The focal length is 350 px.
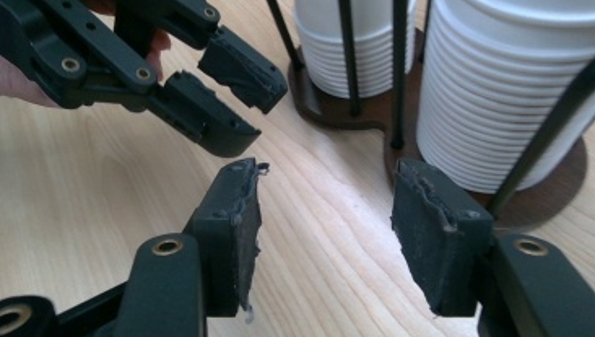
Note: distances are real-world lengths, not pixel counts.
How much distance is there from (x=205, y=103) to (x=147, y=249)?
3.78 inches

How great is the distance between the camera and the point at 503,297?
6.3 cm

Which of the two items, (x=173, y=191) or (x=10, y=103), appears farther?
(x=10, y=103)

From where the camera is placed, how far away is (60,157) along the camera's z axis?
0.30 metres

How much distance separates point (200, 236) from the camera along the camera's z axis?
7.0 centimetres

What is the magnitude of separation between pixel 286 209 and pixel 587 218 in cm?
16.4

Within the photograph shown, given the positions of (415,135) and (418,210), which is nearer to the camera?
(418,210)

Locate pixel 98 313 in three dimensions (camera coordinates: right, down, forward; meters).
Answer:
(-0.035, 0.026, 0.063)

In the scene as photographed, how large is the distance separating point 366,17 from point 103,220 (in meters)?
0.22

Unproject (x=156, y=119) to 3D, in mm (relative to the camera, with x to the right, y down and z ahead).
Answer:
(-117, -41, 293)

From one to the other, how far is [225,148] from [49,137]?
24.0 cm

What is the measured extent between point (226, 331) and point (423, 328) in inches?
4.09

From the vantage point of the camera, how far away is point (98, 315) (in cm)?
6.3

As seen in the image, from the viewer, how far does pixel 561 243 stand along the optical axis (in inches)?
7.08

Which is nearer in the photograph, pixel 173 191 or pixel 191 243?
pixel 191 243

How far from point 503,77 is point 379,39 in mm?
91

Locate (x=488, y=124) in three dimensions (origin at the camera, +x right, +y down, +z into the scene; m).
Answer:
(0.080, -0.018, 0.147)

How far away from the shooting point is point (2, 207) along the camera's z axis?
282 millimetres

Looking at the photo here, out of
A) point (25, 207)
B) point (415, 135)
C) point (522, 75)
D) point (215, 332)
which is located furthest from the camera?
point (25, 207)

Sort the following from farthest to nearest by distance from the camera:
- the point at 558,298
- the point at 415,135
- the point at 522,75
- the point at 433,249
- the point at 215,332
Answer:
the point at 415,135 > the point at 215,332 > the point at 522,75 > the point at 433,249 > the point at 558,298

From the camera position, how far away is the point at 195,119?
154mm

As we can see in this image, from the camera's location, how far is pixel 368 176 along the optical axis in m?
0.22

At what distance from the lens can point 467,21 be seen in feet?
0.41
